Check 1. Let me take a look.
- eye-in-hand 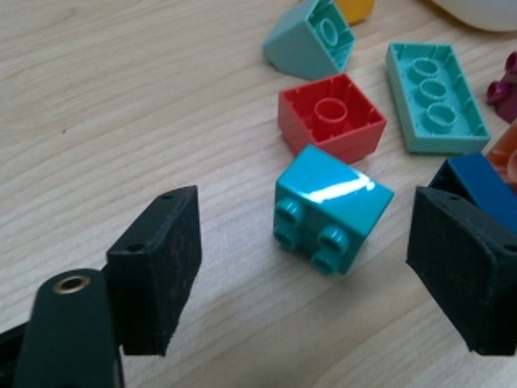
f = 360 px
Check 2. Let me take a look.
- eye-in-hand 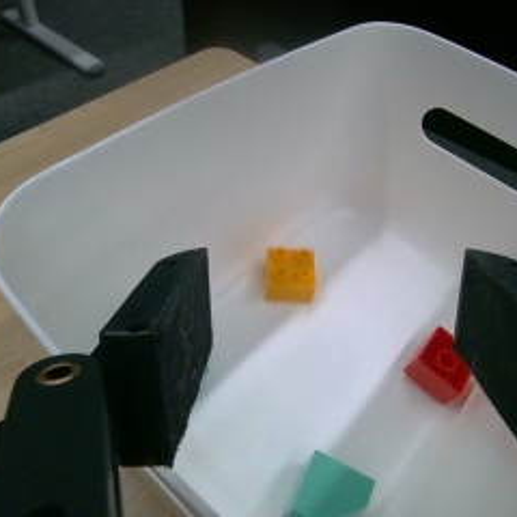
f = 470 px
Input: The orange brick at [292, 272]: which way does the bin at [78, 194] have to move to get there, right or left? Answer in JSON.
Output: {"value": "right"}
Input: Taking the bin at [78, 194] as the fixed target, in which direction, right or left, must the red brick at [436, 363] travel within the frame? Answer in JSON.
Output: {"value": "left"}
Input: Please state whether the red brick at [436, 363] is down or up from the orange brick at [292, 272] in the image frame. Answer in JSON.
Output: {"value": "down"}
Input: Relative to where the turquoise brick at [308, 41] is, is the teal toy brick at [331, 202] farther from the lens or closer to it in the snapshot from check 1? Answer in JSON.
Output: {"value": "closer"}
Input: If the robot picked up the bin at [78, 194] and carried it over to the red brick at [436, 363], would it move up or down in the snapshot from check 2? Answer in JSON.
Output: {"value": "down"}
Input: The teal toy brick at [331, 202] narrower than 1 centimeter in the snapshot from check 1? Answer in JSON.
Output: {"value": false}
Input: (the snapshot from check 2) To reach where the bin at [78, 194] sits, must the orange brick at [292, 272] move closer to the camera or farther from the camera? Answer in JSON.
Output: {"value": "closer"}
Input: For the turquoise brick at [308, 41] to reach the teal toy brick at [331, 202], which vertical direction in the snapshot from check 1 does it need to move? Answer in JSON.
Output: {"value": "down"}
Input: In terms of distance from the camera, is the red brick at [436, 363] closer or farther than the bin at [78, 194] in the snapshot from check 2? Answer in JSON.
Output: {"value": "farther"}
